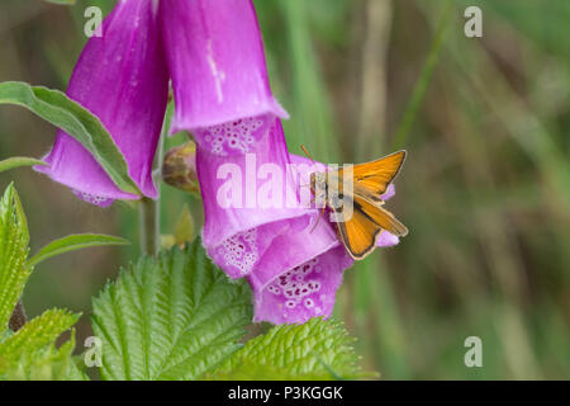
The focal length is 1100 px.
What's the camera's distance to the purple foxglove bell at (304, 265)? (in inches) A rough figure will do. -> Somewhere near 10 inches.
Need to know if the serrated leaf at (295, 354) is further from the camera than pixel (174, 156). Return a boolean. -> False
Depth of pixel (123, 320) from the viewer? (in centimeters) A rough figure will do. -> The camera is 24 centimeters from pixel (123, 320).
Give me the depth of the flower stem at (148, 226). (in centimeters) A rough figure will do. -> Approximately 26 centimeters.
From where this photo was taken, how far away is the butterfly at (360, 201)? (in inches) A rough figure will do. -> Somewhere near 10 inches.
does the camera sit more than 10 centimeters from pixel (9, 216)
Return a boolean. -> True
